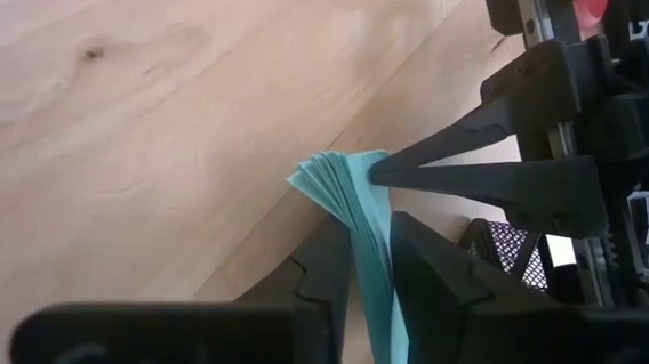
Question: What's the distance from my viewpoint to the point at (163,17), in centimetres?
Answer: Around 9.8 cm.

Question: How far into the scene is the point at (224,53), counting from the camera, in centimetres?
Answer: Around 11.1 cm.

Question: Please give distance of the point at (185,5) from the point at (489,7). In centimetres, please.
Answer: Around 15.7 cm.

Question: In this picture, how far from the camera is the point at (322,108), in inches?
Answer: Around 5.5 in.

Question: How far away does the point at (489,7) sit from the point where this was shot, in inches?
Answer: Around 7.4 in.

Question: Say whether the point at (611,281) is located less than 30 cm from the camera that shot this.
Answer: Yes.

